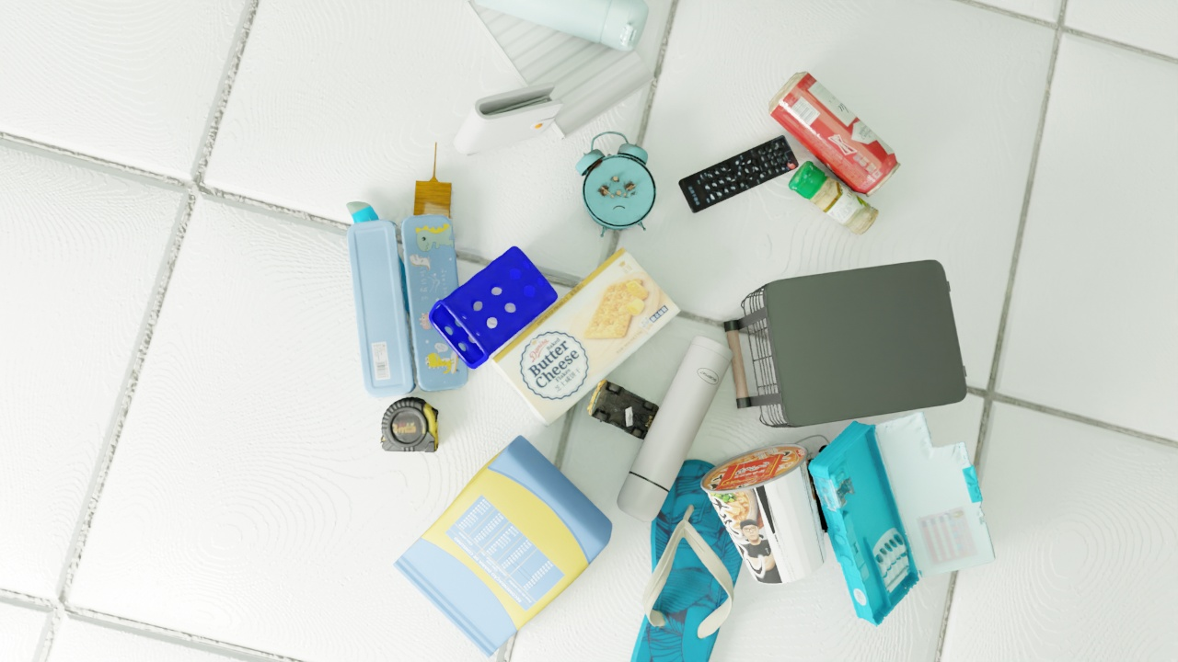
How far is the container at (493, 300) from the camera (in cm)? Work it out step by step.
Opposite edges: (448, 344), (537, 267)
Actual size ≈ 13.4 cm
Size in the image = √((537 − 448)² + (344 − 267)²) = 118 px
Focal length ≈ 840 px
Depth = focal length × actual size / size in the image = 840 × 13.4 / 118 = 95.4 cm
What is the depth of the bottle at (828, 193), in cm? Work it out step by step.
Opposite edges: (795, 171), (872, 225)
Actual size ≈ 11.6 cm
Size in the image = √((872 − 795)² + (225 − 171)²) = 94 px
Depth = focal length × actual size / size in the image = 840 × 11.6 / 94 = 103.7 cm
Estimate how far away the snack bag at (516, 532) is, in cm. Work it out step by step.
Opposite edges: (571, 482), (443, 613)
Actual size ≈ 20.6 cm
Size in the image = √((571 − 443)² + (613 − 482)²) = 183 px
Depth = focal length × actual size / size in the image = 840 × 20.6 / 183 = 94.6 cm
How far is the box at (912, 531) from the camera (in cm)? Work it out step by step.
Opposite edges: (852, 421), (912, 588)
Actual size ≈ 20.1 cm
Size in the image = √((912 − 852)² + (588 − 421)²) = 177 px
Depth = focal length × actual size / size in the image = 840 × 20.1 / 177 = 95.4 cm
